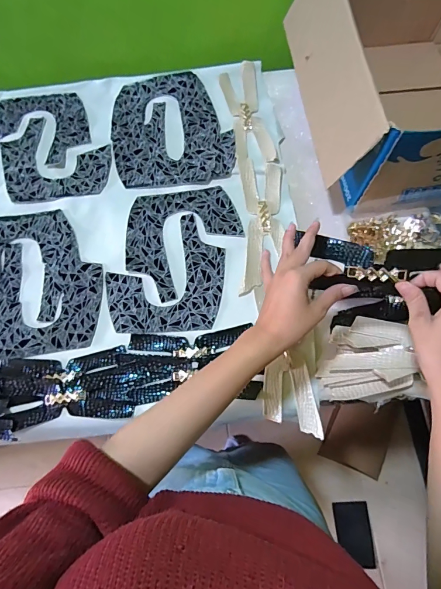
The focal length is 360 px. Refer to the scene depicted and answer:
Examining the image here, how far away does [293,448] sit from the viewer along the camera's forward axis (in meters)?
1.126

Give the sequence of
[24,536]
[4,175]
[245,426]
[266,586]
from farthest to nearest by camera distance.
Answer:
[245,426] > [4,175] > [24,536] > [266,586]

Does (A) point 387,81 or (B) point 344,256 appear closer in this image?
(B) point 344,256

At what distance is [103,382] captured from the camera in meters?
0.519

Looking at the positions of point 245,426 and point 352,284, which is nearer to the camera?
point 352,284

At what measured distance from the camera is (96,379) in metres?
0.521

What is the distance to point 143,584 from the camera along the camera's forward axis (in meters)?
0.176

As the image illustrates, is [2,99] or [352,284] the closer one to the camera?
[352,284]

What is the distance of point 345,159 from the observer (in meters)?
0.478

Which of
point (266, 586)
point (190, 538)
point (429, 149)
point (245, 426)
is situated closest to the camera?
point (266, 586)

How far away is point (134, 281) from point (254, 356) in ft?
0.889

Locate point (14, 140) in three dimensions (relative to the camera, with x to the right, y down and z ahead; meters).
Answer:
(-0.363, -0.272, 0.630)

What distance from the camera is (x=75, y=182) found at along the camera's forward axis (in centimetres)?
60.3

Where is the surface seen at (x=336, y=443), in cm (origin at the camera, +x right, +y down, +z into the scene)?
(35.4, 45.6, 109.2)

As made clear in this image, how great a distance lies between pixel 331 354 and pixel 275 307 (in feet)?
0.585

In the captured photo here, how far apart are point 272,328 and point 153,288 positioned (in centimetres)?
24.2

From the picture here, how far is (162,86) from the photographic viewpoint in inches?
26.00

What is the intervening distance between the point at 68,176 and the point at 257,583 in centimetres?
61.3

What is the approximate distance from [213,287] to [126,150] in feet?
0.961

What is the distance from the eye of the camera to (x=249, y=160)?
0.619 m

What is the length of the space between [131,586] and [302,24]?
2.310 ft

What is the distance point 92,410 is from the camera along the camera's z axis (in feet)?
1.662

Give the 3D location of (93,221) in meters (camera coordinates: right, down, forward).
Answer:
(-0.210, -0.120, 0.590)
